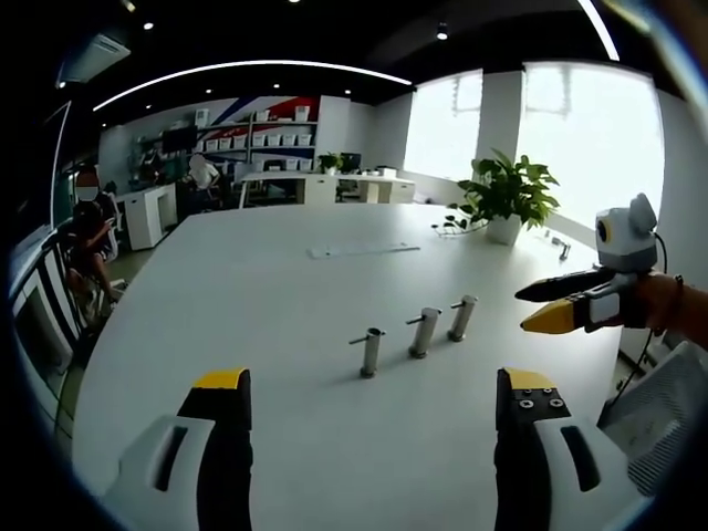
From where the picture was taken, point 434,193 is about 3.58 meters away.
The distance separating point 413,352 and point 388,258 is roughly 0.31 meters.
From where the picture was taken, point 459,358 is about 0.28 meters away.
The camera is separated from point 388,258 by 0.56 meters.
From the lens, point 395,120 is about 4.26 meters away.
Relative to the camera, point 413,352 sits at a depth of 0.28 meters.
